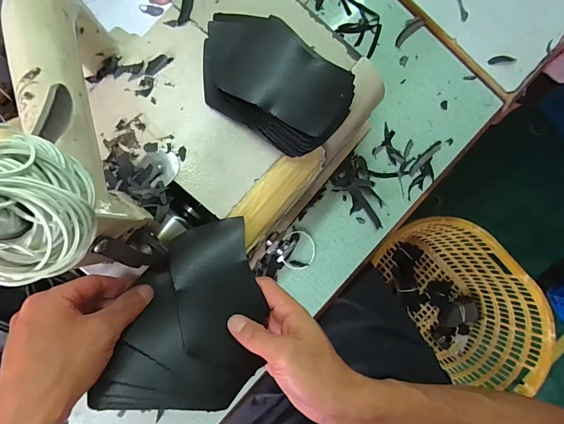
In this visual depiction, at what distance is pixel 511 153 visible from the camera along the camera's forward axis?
1430 mm

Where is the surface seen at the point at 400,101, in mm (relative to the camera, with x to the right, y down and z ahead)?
(172, -160, 501)

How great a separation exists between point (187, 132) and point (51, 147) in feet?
0.585

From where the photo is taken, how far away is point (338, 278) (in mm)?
481

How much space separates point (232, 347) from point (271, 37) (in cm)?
28.6

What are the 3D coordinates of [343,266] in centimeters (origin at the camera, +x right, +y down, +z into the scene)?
(8.7, 7.7, 48.4)

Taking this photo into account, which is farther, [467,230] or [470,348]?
[470,348]

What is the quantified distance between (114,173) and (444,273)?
3.890 ft

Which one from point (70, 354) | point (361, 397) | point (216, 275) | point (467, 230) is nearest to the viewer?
point (70, 354)

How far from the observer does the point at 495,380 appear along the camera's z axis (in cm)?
104.5

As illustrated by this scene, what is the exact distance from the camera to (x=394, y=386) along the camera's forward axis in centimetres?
28.4

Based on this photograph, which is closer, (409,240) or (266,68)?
(266,68)

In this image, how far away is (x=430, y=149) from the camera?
49.9 cm

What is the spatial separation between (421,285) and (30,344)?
1222mm

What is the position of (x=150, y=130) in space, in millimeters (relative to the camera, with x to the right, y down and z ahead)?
(-127, -79, 336)

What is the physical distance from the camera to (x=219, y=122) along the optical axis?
33.9 cm

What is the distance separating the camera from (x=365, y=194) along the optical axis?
492mm

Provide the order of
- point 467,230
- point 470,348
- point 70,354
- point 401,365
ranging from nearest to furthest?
point 70,354 → point 401,365 → point 467,230 → point 470,348

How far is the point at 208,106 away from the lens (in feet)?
1.117

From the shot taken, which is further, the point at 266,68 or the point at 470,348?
the point at 470,348

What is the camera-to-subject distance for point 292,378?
0.269m

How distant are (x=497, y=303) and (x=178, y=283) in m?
1.160
